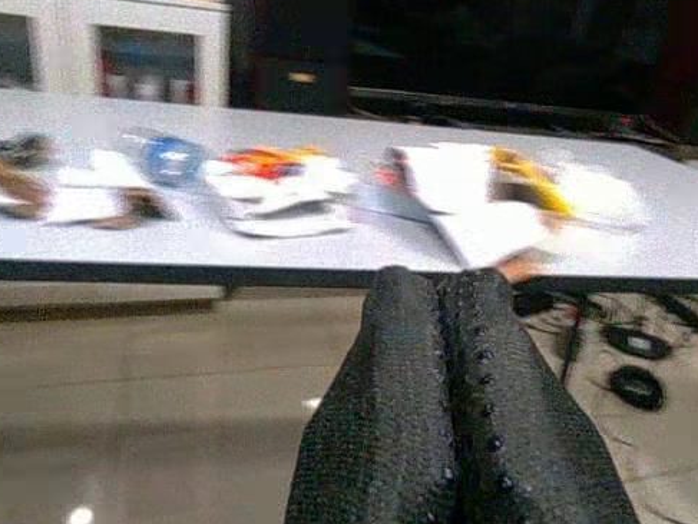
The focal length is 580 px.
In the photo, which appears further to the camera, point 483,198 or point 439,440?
point 483,198

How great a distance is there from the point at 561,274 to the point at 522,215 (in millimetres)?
64

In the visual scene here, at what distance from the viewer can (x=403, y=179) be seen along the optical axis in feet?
1.923

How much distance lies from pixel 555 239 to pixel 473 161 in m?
0.119

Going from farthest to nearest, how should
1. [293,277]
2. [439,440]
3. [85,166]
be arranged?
[85,166], [293,277], [439,440]

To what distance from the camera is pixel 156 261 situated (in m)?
0.459

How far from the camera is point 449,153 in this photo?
1.956ft

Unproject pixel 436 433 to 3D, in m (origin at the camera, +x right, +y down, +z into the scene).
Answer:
(0.010, 0.019, 0.062)

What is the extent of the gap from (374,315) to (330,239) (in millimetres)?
448

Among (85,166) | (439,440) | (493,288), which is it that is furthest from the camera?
(85,166)

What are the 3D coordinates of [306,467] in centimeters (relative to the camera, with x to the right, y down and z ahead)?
(-0.5, 2.2, 6.4)

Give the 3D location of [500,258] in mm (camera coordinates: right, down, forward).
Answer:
(134, -3, 499)

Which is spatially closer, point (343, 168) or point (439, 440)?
point (439, 440)

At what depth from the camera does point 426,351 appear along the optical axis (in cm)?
7.4

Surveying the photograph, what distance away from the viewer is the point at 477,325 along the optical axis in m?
0.078

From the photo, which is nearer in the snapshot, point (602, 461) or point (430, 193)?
point (602, 461)

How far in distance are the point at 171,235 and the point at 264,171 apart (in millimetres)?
182

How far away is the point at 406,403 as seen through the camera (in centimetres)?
6.4

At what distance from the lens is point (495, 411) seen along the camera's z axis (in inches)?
2.51

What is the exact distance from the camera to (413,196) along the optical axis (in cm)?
57.0

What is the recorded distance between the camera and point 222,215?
549mm

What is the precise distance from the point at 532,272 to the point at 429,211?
0.109 meters
